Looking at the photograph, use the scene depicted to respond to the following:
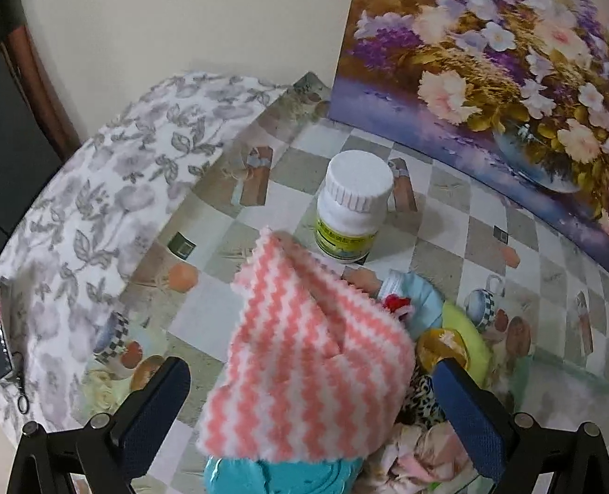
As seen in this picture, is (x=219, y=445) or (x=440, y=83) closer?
(x=219, y=445)

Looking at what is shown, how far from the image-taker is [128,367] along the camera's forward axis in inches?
8.29

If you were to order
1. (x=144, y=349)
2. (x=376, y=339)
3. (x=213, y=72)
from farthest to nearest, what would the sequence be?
1. (x=213, y=72)
2. (x=144, y=349)
3. (x=376, y=339)

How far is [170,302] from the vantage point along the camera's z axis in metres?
0.25

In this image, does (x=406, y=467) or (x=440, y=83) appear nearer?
(x=406, y=467)

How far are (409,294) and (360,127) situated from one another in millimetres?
265

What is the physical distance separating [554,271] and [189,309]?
465mm

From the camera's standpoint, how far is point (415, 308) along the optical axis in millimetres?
243

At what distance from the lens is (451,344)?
0.717 feet

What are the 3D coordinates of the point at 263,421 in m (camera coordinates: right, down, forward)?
(-0.022, 0.091, 0.129)

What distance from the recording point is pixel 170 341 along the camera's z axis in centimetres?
23.1

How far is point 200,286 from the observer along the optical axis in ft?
0.86

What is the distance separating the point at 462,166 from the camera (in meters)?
0.36

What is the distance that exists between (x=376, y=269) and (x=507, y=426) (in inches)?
9.16

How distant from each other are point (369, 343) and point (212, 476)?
0.15 meters

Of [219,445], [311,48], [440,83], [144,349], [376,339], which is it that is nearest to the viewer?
[219,445]

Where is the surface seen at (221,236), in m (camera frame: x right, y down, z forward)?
(-0.086, -0.012, 0.289)

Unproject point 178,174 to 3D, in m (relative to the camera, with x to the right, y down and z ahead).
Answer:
(-0.164, -0.099, 0.343)

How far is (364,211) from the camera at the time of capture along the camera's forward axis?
0.693ft

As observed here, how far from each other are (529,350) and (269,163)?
387 mm

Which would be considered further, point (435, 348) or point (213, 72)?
point (213, 72)

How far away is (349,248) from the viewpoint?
25.1 centimetres

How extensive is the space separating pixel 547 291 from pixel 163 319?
1.493 feet
